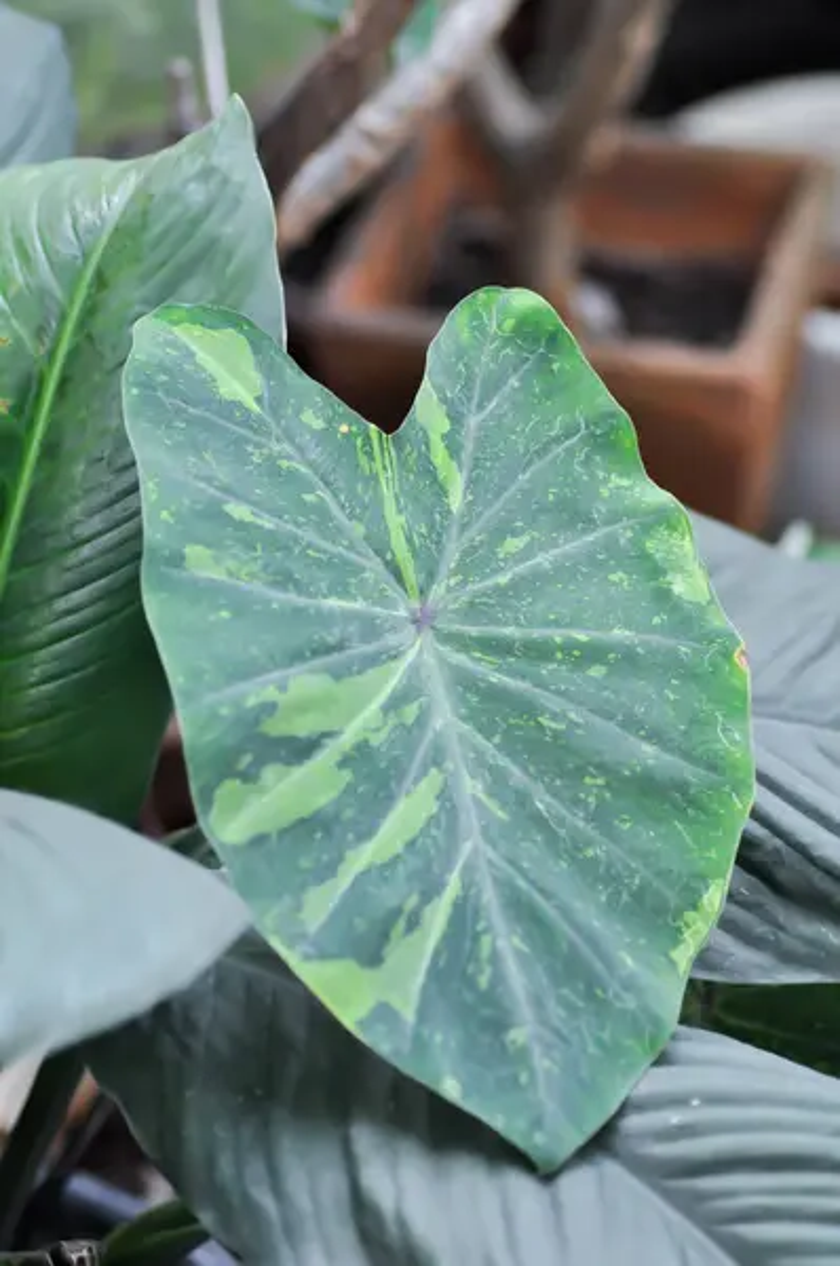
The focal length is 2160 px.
Using depth, how far is the surface at <473, 545> from the green leaf seen at <448, 697>?
4.9 cm
Can you estimate how far the surface at <380, 750> is from the surface at <380, 984>?
6.5 cm
Find the distance between the green leaf seen at <448, 697> and the camera.
62.2 cm
Need depth of the surface at <266, 906> from the camera.
59.0 cm
